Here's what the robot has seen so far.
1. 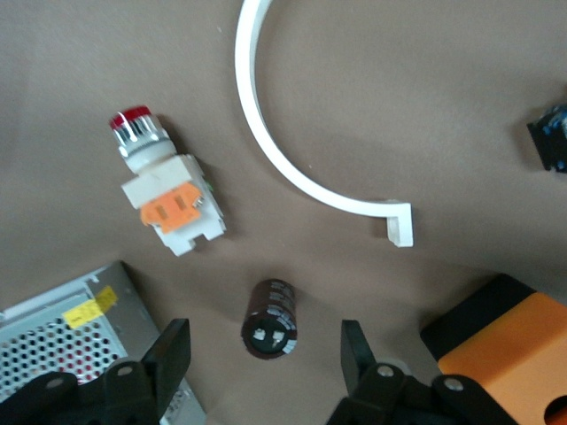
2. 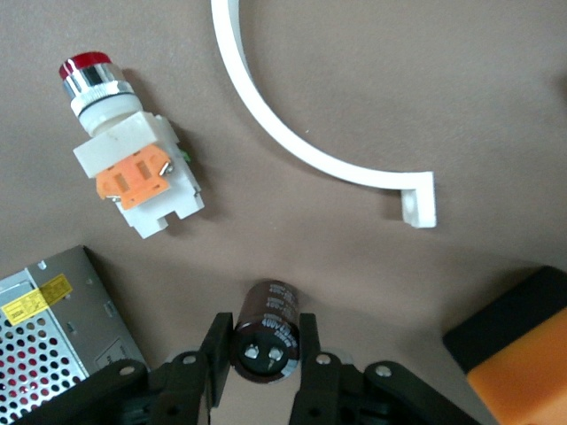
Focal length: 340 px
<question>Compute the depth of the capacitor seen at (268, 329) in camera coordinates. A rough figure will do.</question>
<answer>around 14 centimetres</answer>
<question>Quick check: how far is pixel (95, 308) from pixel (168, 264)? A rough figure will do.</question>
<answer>around 4 centimetres</answer>
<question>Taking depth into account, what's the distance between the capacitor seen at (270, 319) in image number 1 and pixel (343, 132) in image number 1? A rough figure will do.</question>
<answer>around 11 centimetres</answer>
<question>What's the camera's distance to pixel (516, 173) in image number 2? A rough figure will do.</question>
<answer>around 17 centimetres</answer>
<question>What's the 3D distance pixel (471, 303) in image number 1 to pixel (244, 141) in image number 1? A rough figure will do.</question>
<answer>around 17 centimetres</answer>
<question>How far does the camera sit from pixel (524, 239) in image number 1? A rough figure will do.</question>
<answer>around 22 centimetres</answer>
